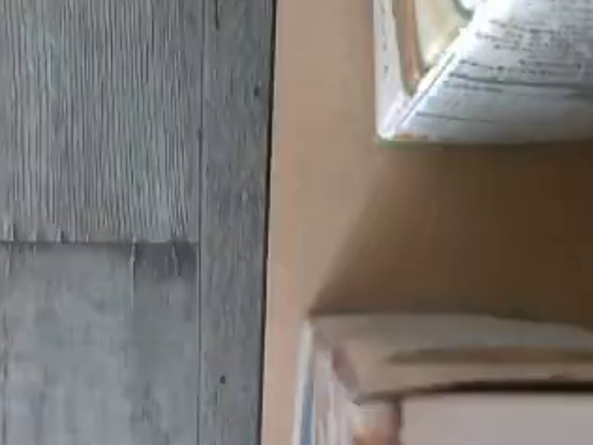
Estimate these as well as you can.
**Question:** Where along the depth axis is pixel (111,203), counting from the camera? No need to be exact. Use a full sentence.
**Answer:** Looking through the camera, pixel (111,203) is about 39 centimeters away.

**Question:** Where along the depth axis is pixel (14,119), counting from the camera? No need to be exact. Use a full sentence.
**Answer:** Looking through the camera, pixel (14,119) is about 40 centimeters away.

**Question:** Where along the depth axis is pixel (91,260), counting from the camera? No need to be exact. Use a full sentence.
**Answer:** Looking through the camera, pixel (91,260) is about 39 centimeters away.

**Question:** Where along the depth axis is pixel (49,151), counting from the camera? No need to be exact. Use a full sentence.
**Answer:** Looking through the camera, pixel (49,151) is about 40 centimeters away.

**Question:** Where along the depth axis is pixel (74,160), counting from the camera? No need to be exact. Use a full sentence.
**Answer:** Looking through the camera, pixel (74,160) is about 40 centimeters away.

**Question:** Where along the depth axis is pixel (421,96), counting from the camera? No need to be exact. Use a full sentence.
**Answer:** Looking through the camera, pixel (421,96) is about 23 centimeters away.

